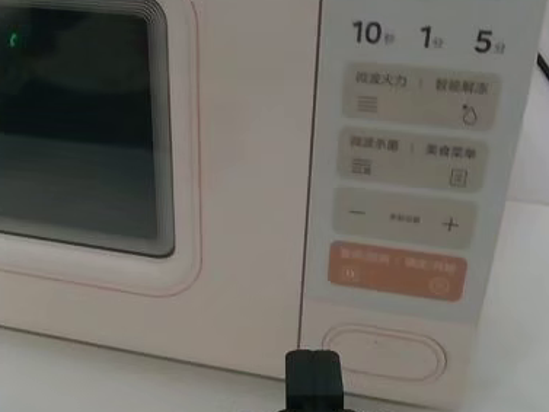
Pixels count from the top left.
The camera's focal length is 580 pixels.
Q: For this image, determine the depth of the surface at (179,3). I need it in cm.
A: 21.8 cm
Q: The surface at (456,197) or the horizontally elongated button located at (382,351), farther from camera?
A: the horizontally elongated button located at (382,351)
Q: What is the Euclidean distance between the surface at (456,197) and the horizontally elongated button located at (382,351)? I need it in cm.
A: 8.4 cm
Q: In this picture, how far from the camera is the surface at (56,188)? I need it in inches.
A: 10.9 in
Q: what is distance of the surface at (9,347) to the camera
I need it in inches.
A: 12.9 in
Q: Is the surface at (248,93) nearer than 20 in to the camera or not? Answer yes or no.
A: yes
